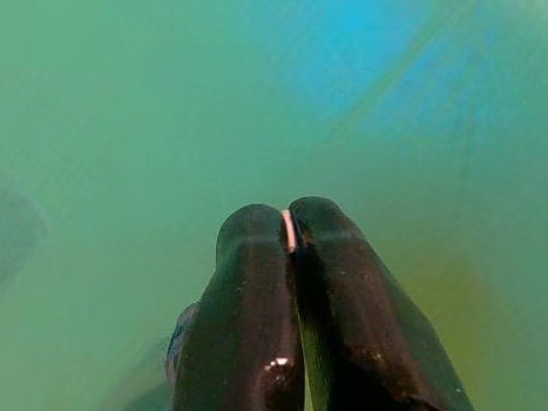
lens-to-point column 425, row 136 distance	11.5cm
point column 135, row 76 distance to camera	12.4cm
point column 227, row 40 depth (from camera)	11.9cm
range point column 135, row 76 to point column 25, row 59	3.6cm
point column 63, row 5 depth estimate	12.6cm
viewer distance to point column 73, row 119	13.0cm
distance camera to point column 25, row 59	13.1cm
